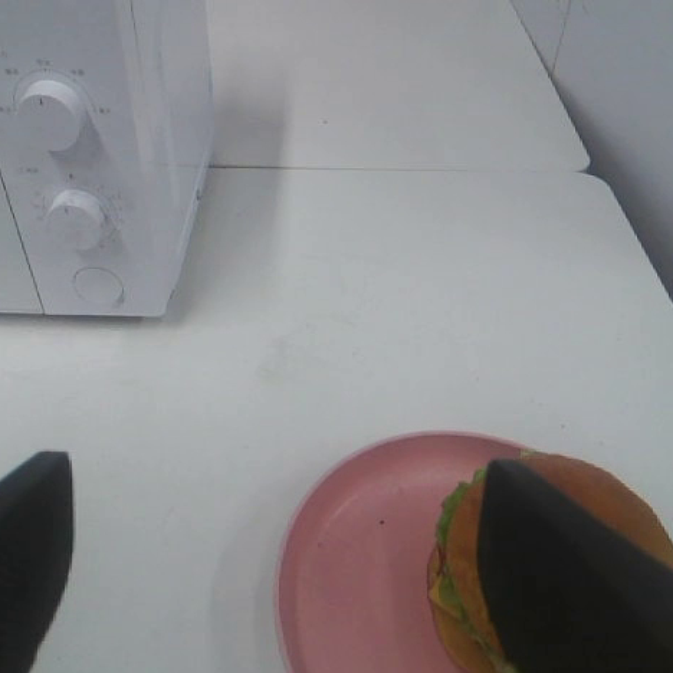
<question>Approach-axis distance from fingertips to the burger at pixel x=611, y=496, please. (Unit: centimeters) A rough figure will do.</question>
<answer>17</answer>
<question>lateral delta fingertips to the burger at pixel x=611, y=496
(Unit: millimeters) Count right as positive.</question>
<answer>+147</answer>
